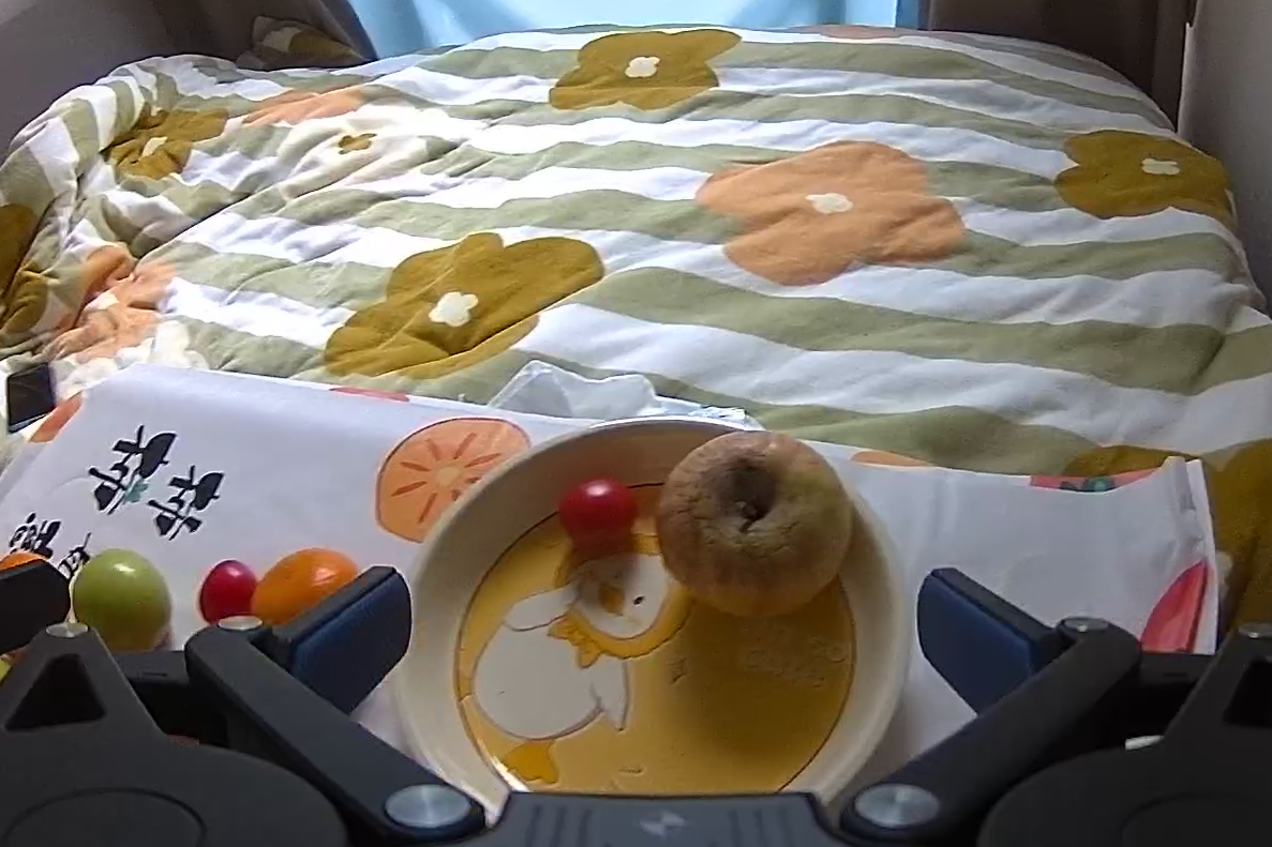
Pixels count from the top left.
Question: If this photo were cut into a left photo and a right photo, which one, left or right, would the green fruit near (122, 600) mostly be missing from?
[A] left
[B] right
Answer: B

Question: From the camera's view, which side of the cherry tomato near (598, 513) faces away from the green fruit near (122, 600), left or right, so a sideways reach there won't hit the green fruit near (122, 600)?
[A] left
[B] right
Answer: B

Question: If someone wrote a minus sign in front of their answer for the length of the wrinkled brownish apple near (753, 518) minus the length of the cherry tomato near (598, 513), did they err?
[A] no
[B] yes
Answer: B

